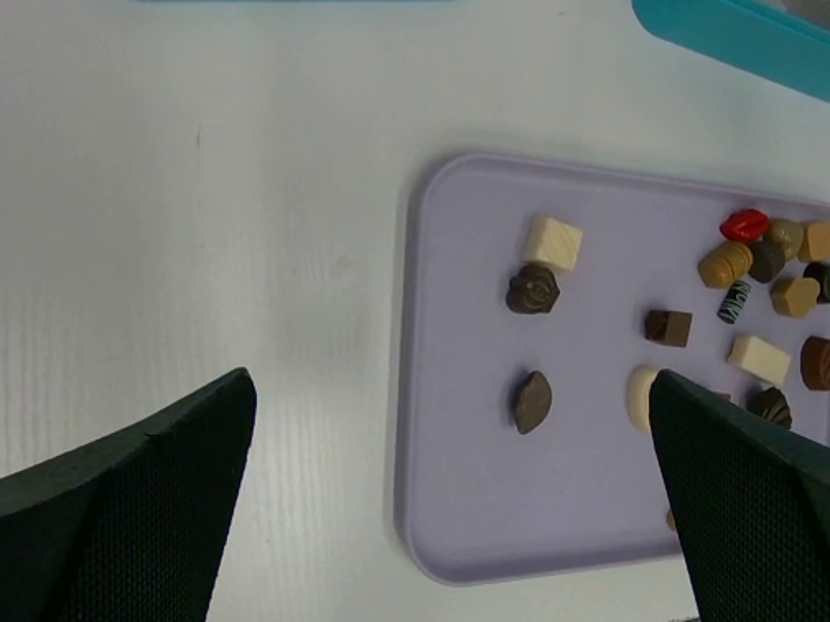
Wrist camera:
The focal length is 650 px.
Tell the distance of the fingers tips to the chocolate @ (x=532, y=295). Tell me briefly. About 185 mm from the chocolate @ (x=532, y=295).
the lilac tray @ (x=494, y=504) less than 420 mm from the end effector fingertips yes
